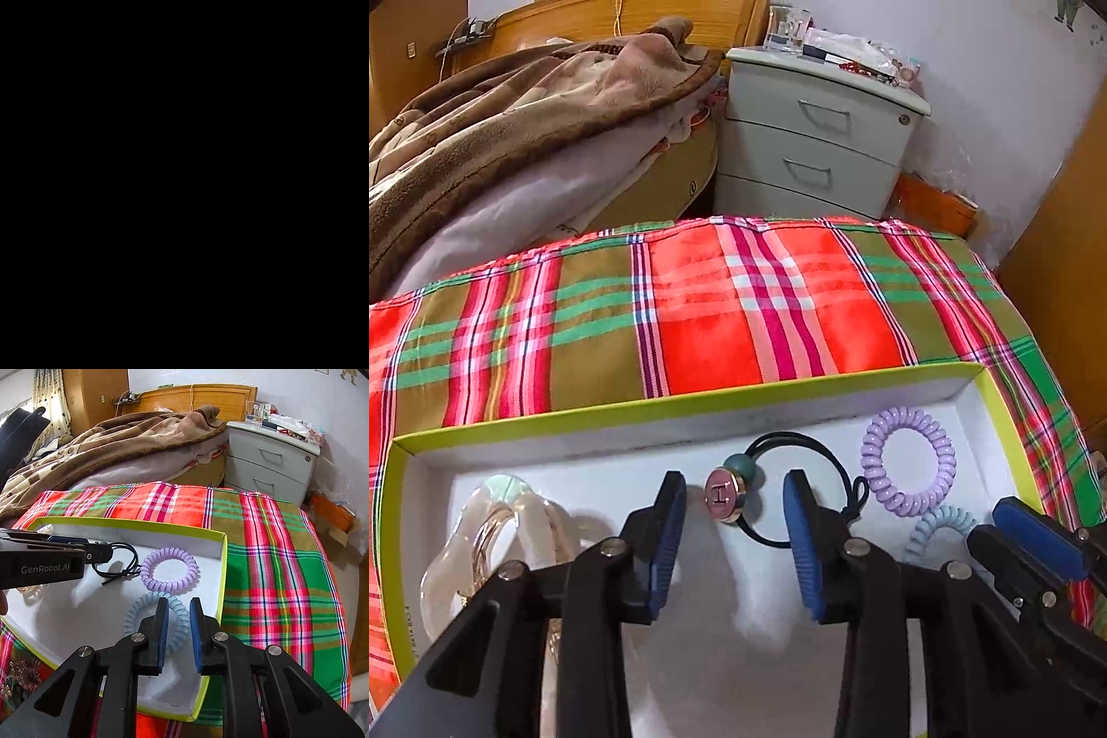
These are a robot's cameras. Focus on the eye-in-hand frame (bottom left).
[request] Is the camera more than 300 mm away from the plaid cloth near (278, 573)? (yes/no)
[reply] no
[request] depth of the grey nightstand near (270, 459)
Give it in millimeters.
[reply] Around 579 mm.
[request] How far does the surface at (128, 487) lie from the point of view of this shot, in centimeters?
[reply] Looks like 28.3 cm.
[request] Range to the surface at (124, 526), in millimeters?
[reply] The camera is 178 mm from the surface at (124, 526).
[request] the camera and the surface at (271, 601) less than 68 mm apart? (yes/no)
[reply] no
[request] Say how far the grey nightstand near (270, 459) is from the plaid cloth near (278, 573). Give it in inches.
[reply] 24.9 in or so.
